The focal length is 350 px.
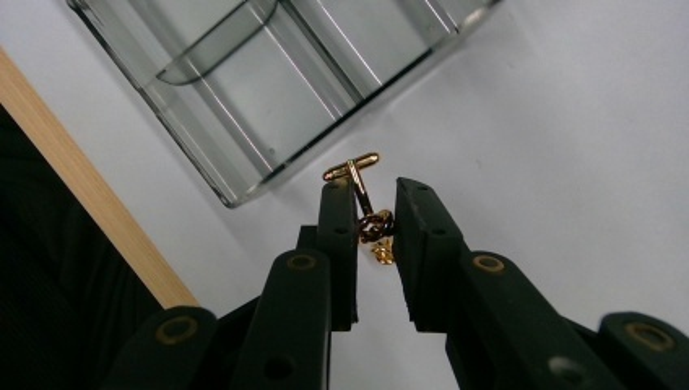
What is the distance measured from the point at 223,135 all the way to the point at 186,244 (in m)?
0.056

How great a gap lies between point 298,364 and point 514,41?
0.537ft

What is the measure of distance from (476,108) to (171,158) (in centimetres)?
14.4

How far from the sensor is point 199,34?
16.0 centimetres

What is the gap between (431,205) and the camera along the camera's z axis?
0.084 m

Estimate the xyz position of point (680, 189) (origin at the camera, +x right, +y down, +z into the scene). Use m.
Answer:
(0.153, -0.002, 0.160)

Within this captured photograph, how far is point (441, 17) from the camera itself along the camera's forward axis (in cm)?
15.5

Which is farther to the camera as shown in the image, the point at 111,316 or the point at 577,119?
the point at 111,316

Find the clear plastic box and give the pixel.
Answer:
(268, 90)

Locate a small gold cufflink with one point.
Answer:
[363, 202]

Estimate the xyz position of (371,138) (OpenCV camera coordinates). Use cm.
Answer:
(1.3, -2.6, 16.3)

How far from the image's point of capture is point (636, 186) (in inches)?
6.32

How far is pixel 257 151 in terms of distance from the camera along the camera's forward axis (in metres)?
0.164

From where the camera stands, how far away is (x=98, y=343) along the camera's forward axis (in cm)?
24.1

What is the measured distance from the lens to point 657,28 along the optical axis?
153mm

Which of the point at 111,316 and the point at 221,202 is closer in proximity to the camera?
the point at 221,202

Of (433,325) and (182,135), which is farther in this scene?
(182,135)

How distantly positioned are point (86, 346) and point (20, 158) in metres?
0.135

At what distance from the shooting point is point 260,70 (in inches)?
6.31
